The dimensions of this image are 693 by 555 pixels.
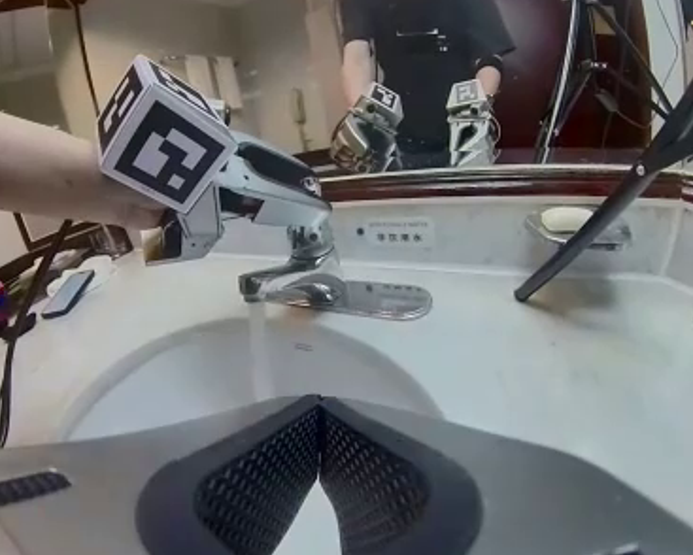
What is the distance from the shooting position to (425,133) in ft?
2.911

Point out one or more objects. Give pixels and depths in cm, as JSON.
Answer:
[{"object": "faucet", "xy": [318, 293], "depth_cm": 35.4}]

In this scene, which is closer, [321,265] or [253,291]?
[253,291]

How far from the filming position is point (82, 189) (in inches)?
5.83

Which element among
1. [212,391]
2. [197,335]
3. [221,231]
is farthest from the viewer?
[197,335]

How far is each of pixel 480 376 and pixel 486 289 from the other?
134 mm

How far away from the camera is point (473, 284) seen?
347 millimetres

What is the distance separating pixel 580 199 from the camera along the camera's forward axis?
26.8 centimetres

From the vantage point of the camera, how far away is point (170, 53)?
115.7 centimetres

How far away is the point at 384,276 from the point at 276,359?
0.187 m

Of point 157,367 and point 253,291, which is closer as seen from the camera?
point 253,291

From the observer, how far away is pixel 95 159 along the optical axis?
14.7 centimetres

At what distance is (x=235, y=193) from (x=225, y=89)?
184.5 cm

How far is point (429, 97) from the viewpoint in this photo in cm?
81.3

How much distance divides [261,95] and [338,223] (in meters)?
1.847

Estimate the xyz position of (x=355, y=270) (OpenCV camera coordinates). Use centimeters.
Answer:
(1.4, -1.0, 42.6)

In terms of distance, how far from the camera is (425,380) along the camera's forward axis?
0.239 meters

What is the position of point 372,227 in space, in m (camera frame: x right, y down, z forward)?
(0.038, -0.071, 0.402)
